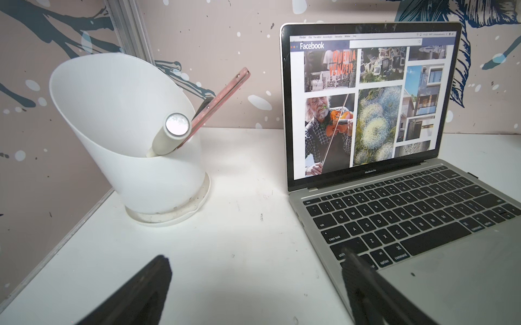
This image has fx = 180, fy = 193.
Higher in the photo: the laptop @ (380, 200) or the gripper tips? the laptop @ (380, 200)
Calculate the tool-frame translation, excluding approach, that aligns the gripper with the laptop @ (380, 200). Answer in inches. right 7.0 / down 3.2
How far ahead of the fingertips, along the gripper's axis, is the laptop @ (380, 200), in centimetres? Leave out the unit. 14.7
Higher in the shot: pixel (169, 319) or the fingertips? the fingertips
